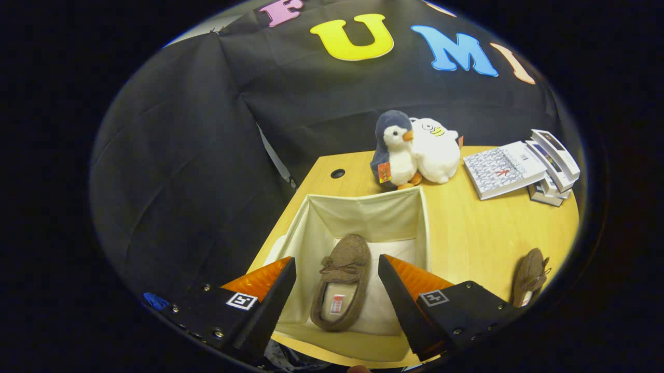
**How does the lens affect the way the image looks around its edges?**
The wide fisheye lens gives a curved, distorted view with black corners.

**Can you tell how far pixel [270, 157] is from the camera? Reply in plain English.**
0.869m or so.

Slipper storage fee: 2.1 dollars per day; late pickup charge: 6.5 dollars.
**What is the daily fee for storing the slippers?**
2.1 dollars per day

**Is the spot @ [436, 150] out past 0.2m from the camera?**
yes

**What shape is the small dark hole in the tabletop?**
Round

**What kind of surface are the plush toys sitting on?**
They are sitting on a light wood-coloured table.

**Distance of the open cream fabric storage box @ [363, 212] from the lens? Reply in plain English.**
0.268m, roughly.

**What's the spatial distance between the spot @ [436, 150] and pixel [370, 220]? Reply in plain English.**
Roughly 0.259m in a straight line.

